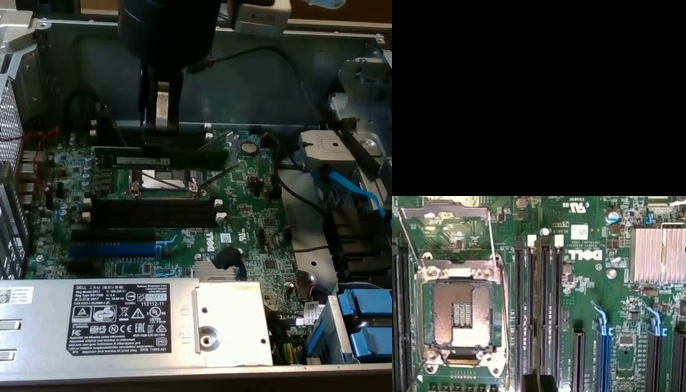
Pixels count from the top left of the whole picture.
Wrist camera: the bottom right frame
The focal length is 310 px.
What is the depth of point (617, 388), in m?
0.258
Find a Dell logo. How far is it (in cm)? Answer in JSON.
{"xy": [590, 254], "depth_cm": 24.8}
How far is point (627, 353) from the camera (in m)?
0.255
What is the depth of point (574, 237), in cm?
24.7
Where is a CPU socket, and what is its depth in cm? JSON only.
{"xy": [455, 311], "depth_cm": 25.7}
